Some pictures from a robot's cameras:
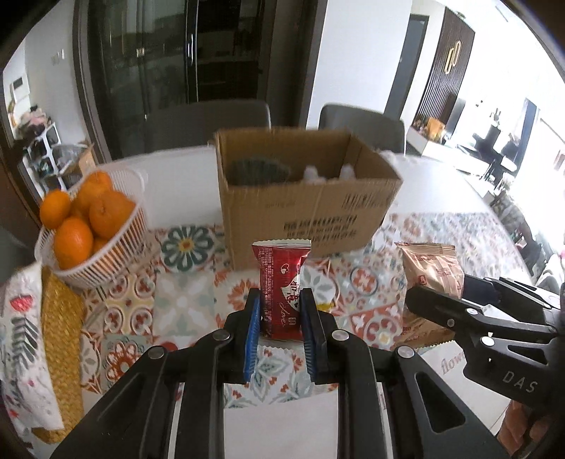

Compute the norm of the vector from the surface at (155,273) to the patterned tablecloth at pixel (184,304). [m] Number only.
0.075
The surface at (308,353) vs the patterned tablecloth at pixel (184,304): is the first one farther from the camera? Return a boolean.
false
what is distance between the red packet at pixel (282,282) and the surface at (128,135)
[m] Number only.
1.727
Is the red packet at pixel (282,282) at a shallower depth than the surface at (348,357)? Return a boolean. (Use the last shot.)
false
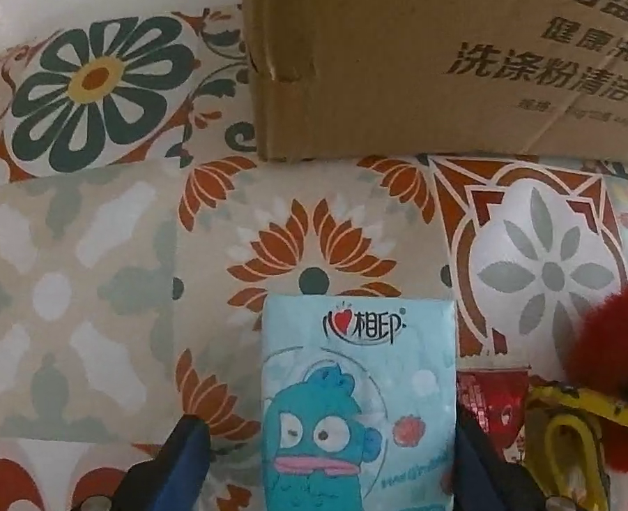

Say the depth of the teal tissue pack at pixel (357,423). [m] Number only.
0.097
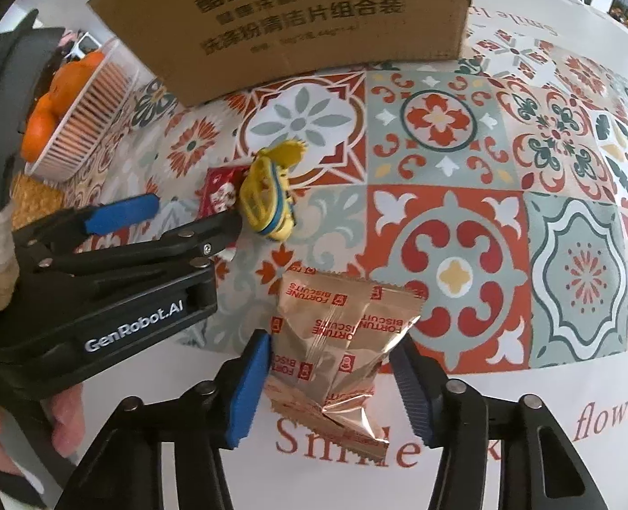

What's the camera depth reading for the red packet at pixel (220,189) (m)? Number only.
0.151
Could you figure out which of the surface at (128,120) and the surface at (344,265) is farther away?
surface at (128,120)
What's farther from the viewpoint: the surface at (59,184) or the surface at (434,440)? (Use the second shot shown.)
surface at (59,184)
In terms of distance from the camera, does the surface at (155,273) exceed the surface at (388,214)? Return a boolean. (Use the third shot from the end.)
false
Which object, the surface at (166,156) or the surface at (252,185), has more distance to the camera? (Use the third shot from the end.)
surface at (166,156)
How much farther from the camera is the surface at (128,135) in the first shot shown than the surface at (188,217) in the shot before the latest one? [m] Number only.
1.025
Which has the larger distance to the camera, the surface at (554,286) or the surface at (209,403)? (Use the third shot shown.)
surface at (554,286)
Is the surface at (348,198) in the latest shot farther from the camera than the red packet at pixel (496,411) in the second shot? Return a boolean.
true
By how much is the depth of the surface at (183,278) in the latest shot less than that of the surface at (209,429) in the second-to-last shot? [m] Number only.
0.030
